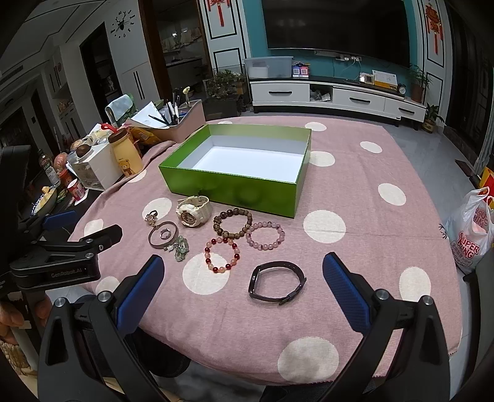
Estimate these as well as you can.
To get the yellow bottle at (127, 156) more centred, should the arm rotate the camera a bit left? yes
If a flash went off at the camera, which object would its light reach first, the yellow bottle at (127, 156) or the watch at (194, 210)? the watch
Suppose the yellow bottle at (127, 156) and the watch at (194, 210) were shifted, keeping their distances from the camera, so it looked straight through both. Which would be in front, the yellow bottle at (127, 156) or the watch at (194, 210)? the watch
